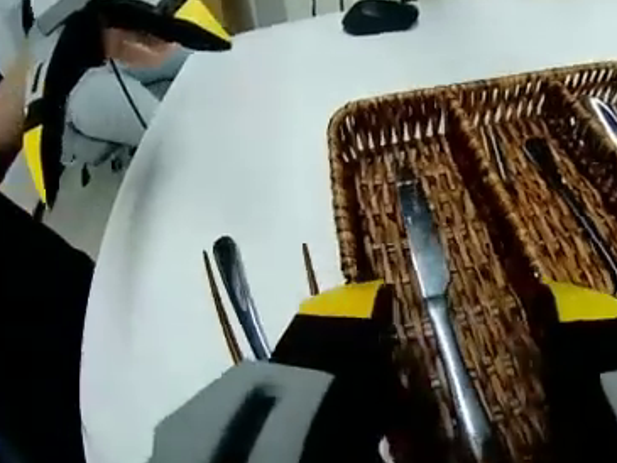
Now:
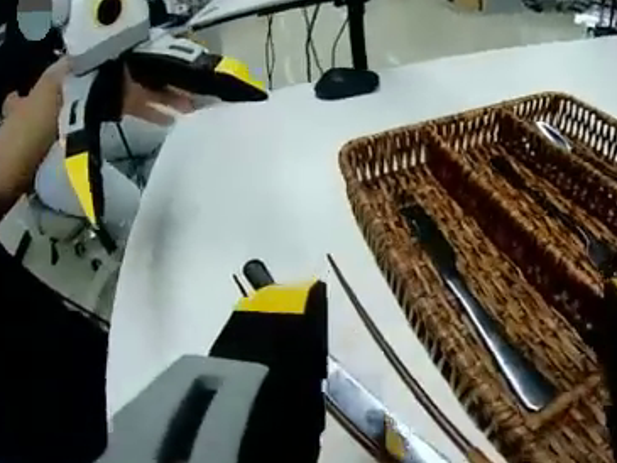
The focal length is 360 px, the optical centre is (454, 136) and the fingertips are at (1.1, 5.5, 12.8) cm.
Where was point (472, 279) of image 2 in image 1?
[461, 313]
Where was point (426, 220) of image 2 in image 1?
[426, 218]
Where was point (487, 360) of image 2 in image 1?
[455, 427]
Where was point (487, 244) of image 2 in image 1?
[494, 266]
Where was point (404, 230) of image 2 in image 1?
[397, 227]
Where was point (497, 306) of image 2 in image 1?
[484, 356]
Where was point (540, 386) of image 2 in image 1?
out of view
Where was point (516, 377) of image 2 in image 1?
[482, 454]
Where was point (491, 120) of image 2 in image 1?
[535, 90]
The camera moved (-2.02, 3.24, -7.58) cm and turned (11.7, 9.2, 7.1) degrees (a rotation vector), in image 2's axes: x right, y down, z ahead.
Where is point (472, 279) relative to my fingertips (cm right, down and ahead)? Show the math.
Same point in image 1: (461, 313)
Lens distortion: large, but it mostly cancels out here
With the camera's turn undone = (461, 313) rotated by (-11.7, -9.2, -7.1) degrees = (430, 418)
Parallax in y = 418 − 279 = 139 px
Pixels from centre = 418 − 136 = 282 px
Depth = (focal length × move down − pixels from centre × move ahead) / parallax = (360 × 3.24 − 282 × (-7.58)) / 139 = (1166.4 − (-2137.56)) / 139 = 3303.96 / 139 = 23.8 cm
Right of the camera ≈ 1.2 cm
Down from the camera ≈ 10.0 cm
Offset = (right, down, depth) − fingertips = (1.2, 10.0, 23.8) − (1.1, 5.5, 12.8) = (0.1, 4.5, 11.0) cm
Between the fingers? no
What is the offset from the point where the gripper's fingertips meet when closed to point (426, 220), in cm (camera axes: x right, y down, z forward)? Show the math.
Same point in image 1: (426, 218)
Lens distortion: small
With the camera's turn undone = (426, 218) rotated by (-11.7, -9.2, -7.1) degrees = (379, 310)
Parallax in y = 310 − 220 = 90 px
Pixels from centre = 310 − 136 = 174 px
Depth = (focal length × move down − pixels from centre × move ahead) / parallax = (360 × 3.24 − 174 × (-7.58)) / 90 = (1166.4 − (-1318.92)) / 90 = 2485.32 / 90 = 27.6 cm
Right of the camera = (x − centre x) × depth / focal length = (426 − 454) × 27.6 / 360 = -2.1 cm
Down from the camera = (y − centre y) × depth / focal length = (220 − 136) × 27.6 / 360 = 6.4 cm
Offset = (right, down, depth) − fingertips = (-2.1, 6.4, 27.6) − (1.1, 5.5, 12.8) = (-3.2, 0.9, 14.8) cm
Between the fingers? no
